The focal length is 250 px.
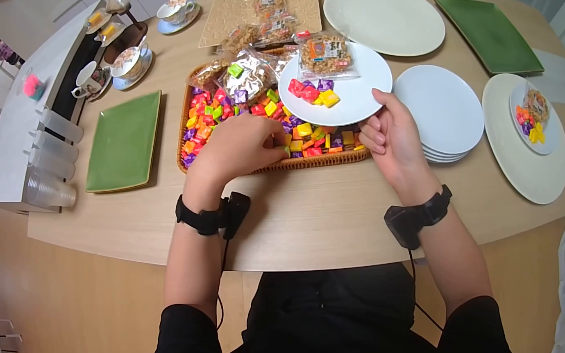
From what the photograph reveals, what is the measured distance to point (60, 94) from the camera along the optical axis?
510mm

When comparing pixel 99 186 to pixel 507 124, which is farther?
pixel 99 186

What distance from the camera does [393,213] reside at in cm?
31.1

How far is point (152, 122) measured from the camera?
498mm

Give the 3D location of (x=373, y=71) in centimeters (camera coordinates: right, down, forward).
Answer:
(14.0, -16.0, 34.4)

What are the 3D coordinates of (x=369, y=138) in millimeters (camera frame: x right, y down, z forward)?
(119, -52, 329)

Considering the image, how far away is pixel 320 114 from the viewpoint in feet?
1.138

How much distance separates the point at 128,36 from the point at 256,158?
75.3 cm

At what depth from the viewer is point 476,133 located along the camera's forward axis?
323mm

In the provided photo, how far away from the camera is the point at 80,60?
0.560m

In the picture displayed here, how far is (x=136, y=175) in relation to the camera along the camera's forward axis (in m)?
0.469

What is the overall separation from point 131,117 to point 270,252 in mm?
446

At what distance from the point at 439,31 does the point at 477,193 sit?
1.242 feet

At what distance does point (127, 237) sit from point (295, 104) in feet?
1.475

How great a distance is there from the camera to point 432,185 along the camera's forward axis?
0.292 m

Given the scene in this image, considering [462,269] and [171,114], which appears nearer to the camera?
[462,269]

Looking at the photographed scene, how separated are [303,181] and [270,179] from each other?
0.192 ft

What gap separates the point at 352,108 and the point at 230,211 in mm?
224

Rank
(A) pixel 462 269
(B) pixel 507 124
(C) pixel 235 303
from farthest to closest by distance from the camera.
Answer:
1. (C) pixel 235 303
2. (B) pixel 507 124
3. (A) pixel 462 269

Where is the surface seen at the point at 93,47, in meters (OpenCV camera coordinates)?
(-0.653, -0.442, 0.599)

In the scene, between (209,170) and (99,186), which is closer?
(209,170)

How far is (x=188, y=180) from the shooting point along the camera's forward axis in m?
0.311

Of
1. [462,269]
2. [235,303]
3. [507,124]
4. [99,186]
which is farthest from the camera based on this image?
[235,303]
